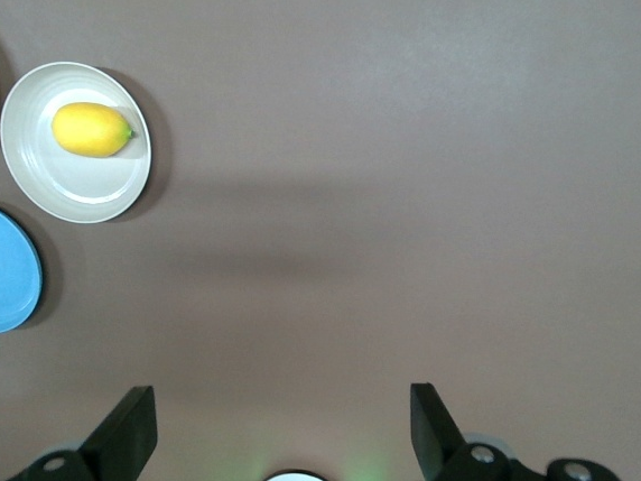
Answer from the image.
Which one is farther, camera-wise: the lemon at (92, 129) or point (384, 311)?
Point (384, 311)
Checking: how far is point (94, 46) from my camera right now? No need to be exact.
522 millimeters
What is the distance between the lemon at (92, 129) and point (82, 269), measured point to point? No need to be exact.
219 millimeters
